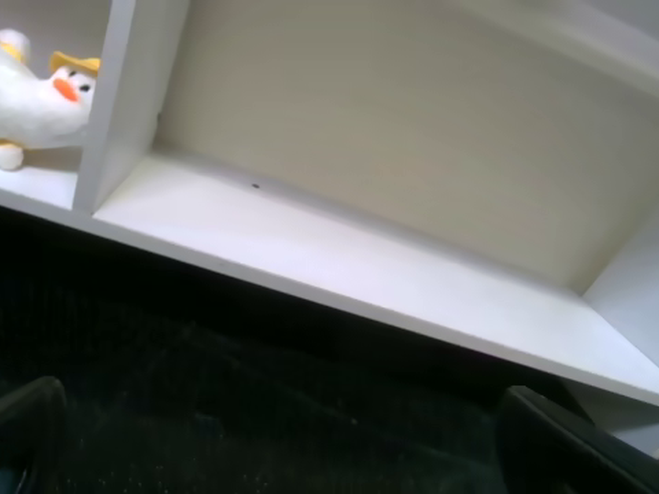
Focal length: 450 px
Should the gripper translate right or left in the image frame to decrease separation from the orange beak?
Left.
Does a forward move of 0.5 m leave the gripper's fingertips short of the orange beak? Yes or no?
No.
